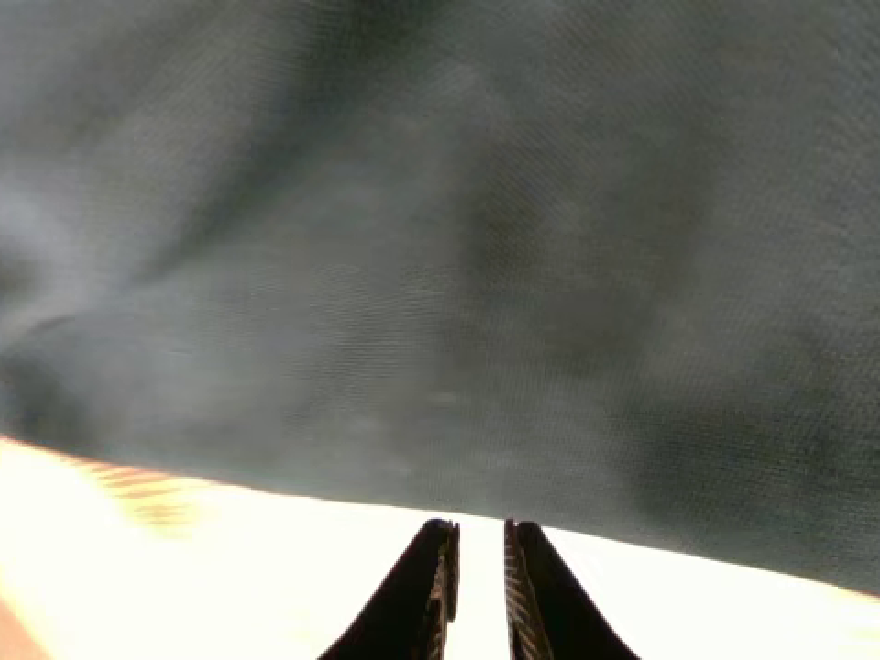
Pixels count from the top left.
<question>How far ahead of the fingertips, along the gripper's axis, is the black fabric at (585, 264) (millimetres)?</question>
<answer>22 mm.</answer>
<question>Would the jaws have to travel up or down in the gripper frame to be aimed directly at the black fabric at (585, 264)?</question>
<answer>Up.</answer>
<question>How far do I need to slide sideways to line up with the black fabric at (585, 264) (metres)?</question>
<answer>Right by 0.017 m.</answer>
